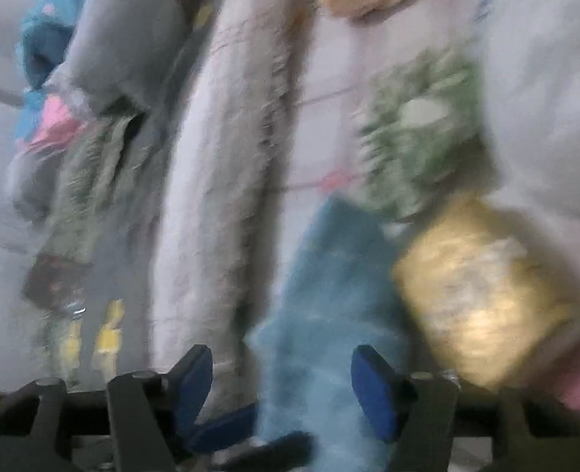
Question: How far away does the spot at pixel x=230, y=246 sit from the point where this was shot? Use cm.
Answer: 27 cm, roughly.

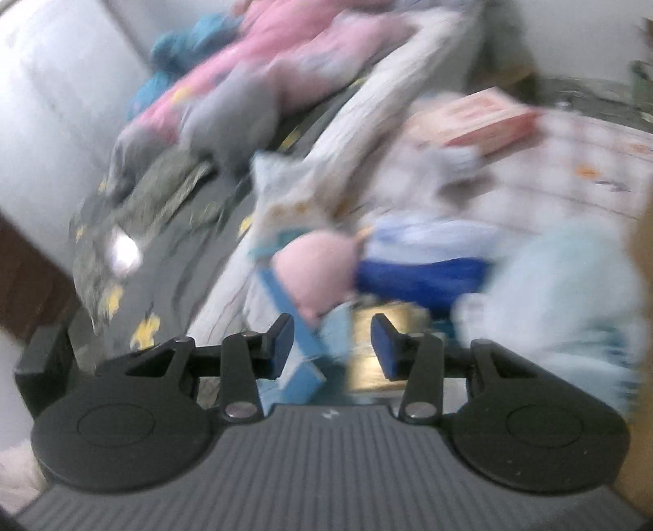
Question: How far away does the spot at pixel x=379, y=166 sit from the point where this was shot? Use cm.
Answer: 42 cm, roughly.

